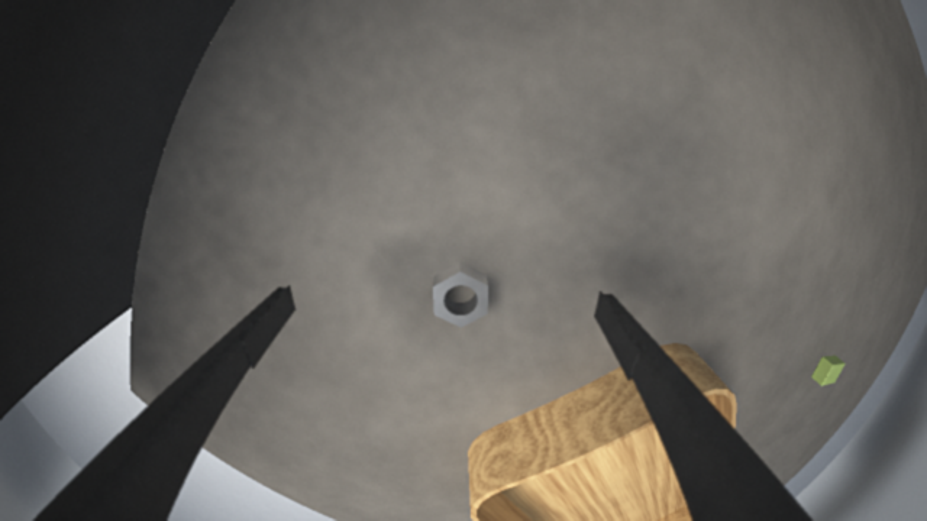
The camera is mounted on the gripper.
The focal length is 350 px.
<question>Along the gripper's axis, how far is the nut at (461, 308) ahead of the jaws?</question>
<answer>about 1.9 in</answer>
<question>How far off is the tray at (575, 434) from the fingertips in each gripper direction?</question>
<answer>right by 2.8 in / down by 3.9 in / forward by 0.7 in</answer>
<question>quick check: the block at (827, 369) left or right of the tool tip</question>
<answer>right</answer>
<question>Along the gripper's pointing direction, how far is the fingertip plane from the block at (827, 369)?</question>
<answer>about 1.7 in</answer>
<question>Tool tip moves 1.3 in along its heading. Still short of the spot at pixel (571, 320) afterwards? Return a boolean.</question>
<answer>true</answer>
<question>What's the distance from the claw tips to the spot at pixel (743, 44)?</question>
<answer>about 8.7 in</answer>
<question>My fingers vs the spot at pixel (160, 217): how far apart, left to right?</question>
<answer>left by 7.1 in</answer>
